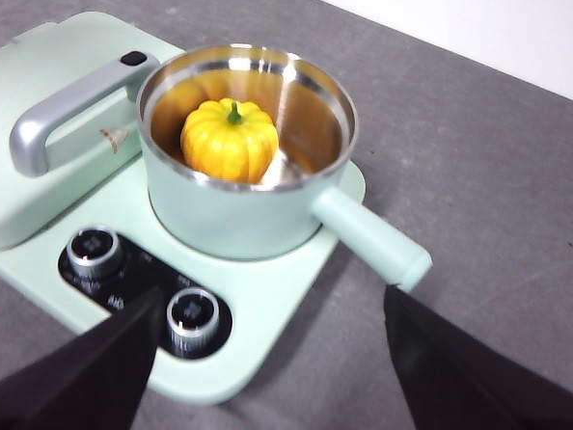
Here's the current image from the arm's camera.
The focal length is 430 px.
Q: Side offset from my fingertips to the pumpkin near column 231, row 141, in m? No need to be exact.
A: left 0.03 metres
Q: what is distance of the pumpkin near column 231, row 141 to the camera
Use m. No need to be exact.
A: 0.34 metres
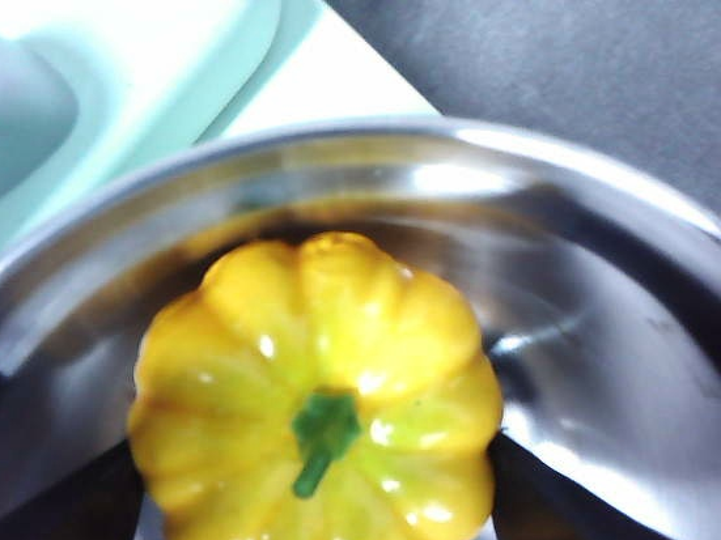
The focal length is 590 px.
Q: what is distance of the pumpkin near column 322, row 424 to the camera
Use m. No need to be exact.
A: 0.10 metres
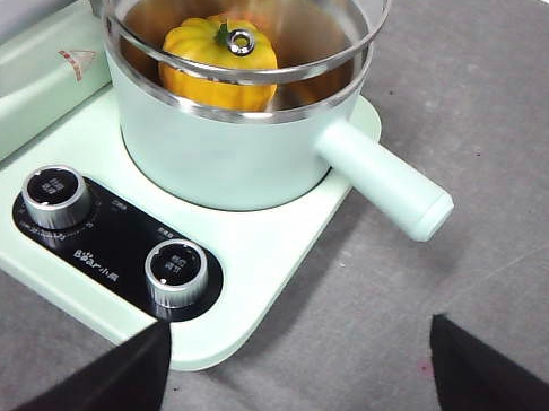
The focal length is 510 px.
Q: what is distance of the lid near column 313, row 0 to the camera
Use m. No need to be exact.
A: 0.34 metres
